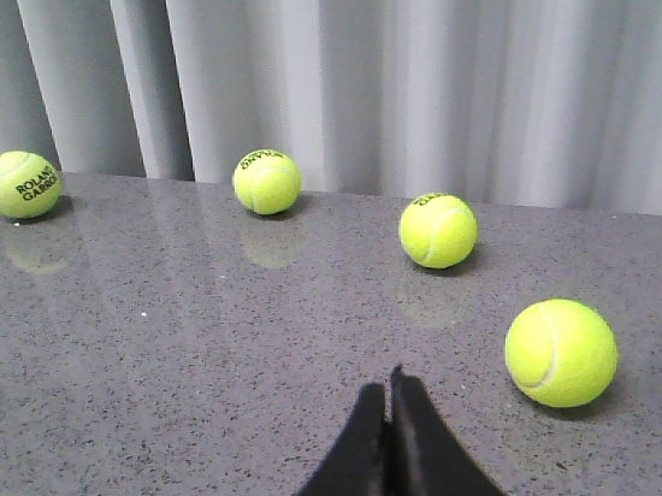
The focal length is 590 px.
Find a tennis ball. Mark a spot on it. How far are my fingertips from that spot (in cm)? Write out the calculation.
Where the fingertips would meet: at (393, 423), depth ≈ 11.7 cm
Tennis ball: at (560, 342), depth ≈ 34.4 cm
Ahead = object depth − fingertip depth = 34.4 − 11.7 = 22.7 cm
Right of the fingertips ≈ 9.9 cm
Down from the fingertips ≈ 1.4 cm
Total distance = √(ahead² + right² + down²) = √(22.7² + 9.9² + 1.4²) = 24.8 cm
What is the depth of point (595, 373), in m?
0.344
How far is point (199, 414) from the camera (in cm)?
36.7
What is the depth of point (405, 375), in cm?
38.3
